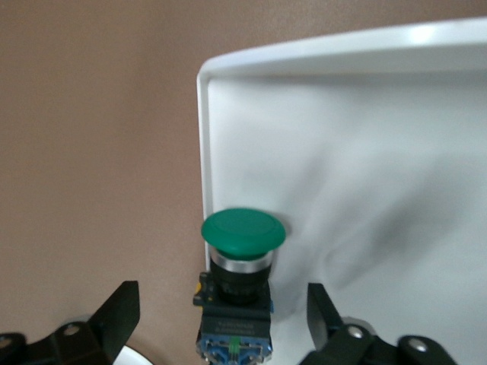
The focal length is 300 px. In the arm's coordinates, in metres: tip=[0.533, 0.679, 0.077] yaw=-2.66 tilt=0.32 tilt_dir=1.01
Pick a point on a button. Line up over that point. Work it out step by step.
Button: pixel (242, 286)
Going straight down, the gripper lands at: (228, 285)
Error right in the image ≈ 0.007 m
Error up in the image ≈ 0.000 m
Image right, in the arm's axes = (cos(yaw), sin(yaw)) = (cos(-2.66), sin(-2.66)) = (-0.886, -0.463)
Image up, in the arm's axes = (-sin(yaw), cos(yaw)) = (0.463, -0.886)
Move = error right * image right + error up * image up = 0.007 * (-0.886, -0.463) + 0.000 * (0.463, -0.886) = (-0.006, -0.003) m
Target = tip + move = (0.533, 0.679) + (-0.006, -0.003) = (0.527, 0.676) m
Distance to move = sqrt((-0.006)^2 + (-0.003)^2) = 0.007 m
Already lined up (within 0.02 m)? 0.007 < 0.02, so yes
